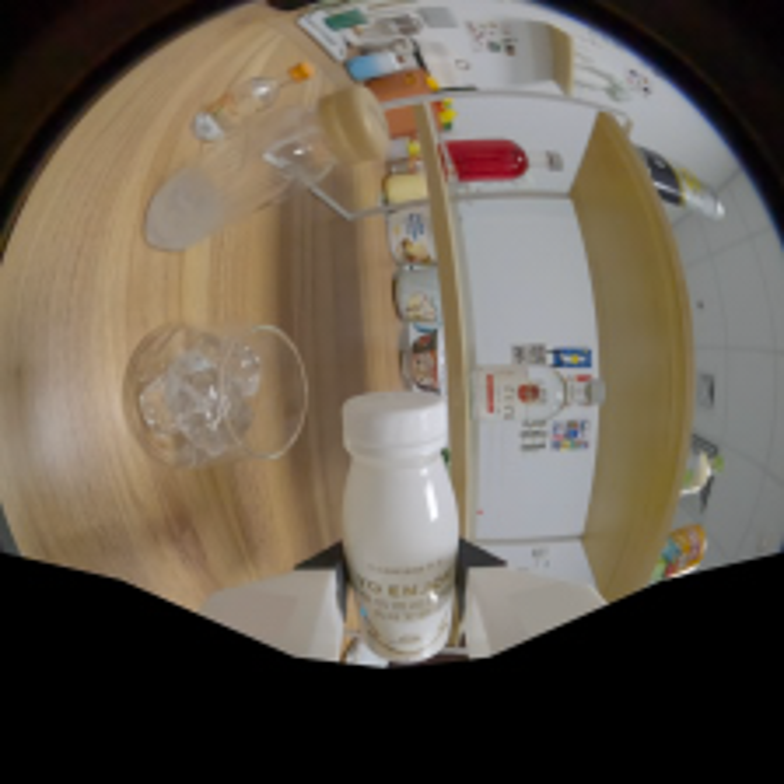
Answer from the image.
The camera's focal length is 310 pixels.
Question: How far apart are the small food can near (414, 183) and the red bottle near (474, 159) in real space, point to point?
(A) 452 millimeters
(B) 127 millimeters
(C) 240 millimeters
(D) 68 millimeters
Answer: (A) 452 millimeters

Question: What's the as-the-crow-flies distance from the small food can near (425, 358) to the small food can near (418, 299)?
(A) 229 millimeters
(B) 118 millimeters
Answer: (B) 118 millimeters

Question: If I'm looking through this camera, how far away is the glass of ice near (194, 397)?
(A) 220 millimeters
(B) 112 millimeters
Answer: (B) 112 millimeters

